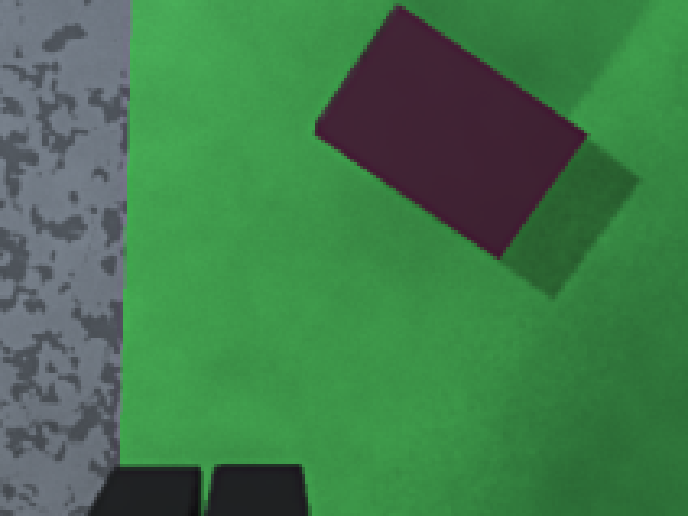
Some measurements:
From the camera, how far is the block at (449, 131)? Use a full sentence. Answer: Measured from the camera, the block at (449, 131) is 30.1 centimetres away.
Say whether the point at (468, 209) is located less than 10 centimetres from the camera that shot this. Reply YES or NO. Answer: NO
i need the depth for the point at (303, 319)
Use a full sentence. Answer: The point at (303, 319) has a depth from the camera of 34.3 centimetres.
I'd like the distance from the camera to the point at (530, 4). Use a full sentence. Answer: The camera depth at the point at (530, 4) is 32.5 centimetres.
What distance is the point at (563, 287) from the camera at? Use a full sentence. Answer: The camera's distance to the point at (563, 287) comes out to 34.2 centimetres.
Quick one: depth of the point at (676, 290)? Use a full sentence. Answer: The photo places the point at (676, 290) at a depth of 34.2 centimetres.
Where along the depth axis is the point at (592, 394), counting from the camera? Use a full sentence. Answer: The camera depth at the point at (592, 394) is 34.9 centimetres.
